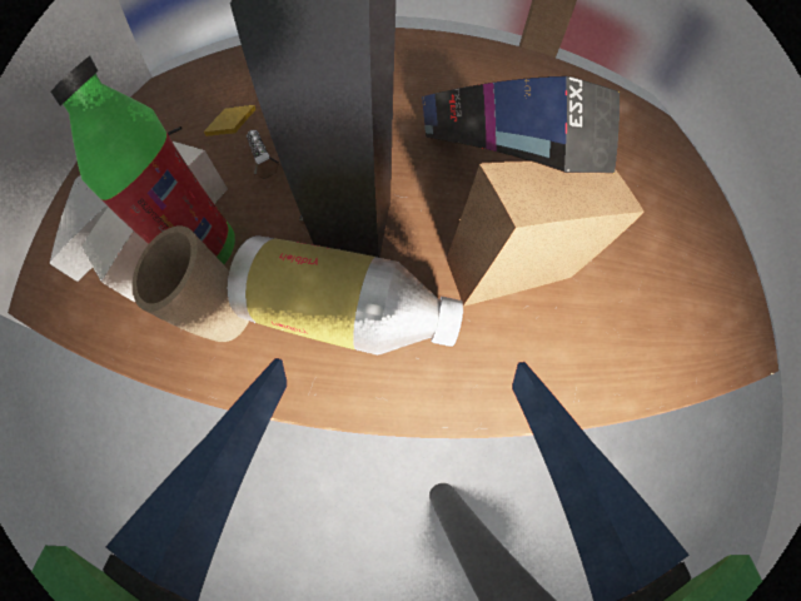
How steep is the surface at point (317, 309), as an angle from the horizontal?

About 38 degrees

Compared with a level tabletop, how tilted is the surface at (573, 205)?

About 0 degrees

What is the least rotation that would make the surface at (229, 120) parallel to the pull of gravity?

About 89 degrees

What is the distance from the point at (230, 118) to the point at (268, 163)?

About 16.8 centimeters

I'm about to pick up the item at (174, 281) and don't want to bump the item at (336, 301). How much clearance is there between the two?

About 0.6 centimeters

